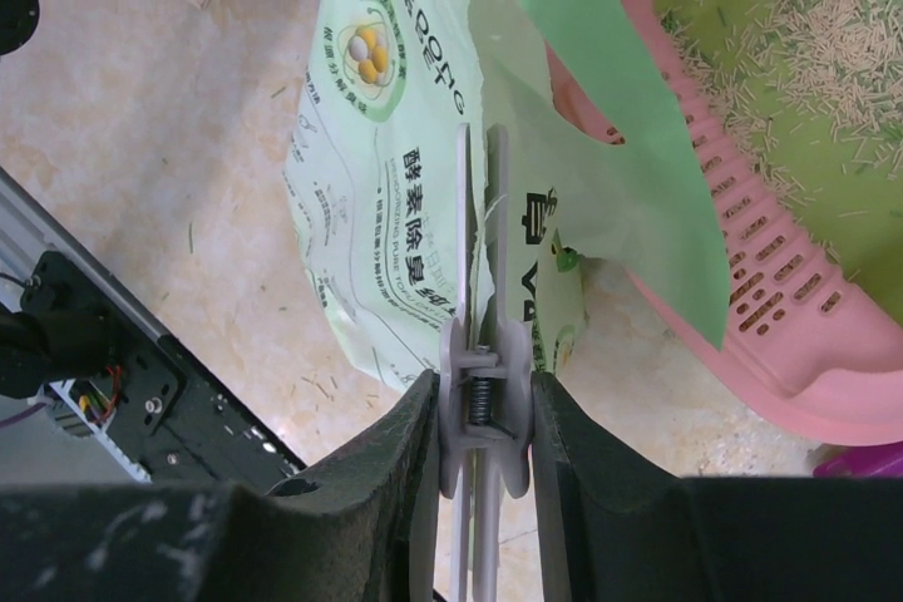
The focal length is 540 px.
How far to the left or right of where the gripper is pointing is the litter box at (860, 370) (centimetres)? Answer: right: 15.6 centimetres
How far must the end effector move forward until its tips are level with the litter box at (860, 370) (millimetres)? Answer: ~47 millimetres
